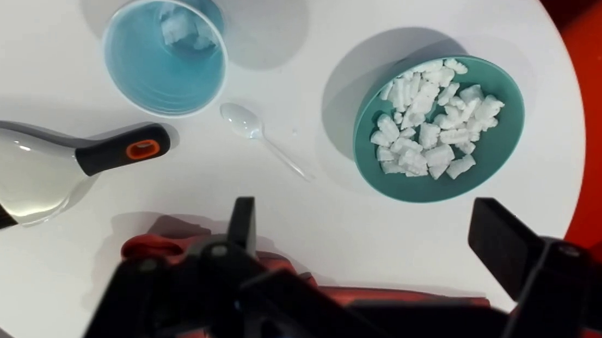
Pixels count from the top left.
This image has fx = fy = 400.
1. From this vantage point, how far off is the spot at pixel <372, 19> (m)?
I'd say 0.403 m.
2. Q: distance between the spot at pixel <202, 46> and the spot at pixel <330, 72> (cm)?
About 13.6 cm, straight-line.
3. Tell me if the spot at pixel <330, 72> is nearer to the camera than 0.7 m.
Yes
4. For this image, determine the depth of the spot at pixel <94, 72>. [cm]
The depth is 41.4 cm.
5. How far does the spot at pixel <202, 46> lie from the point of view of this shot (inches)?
The spot at pixel <202, 46> sits about 15.6 in away.
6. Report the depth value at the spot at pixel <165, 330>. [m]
That's 0.107 m.
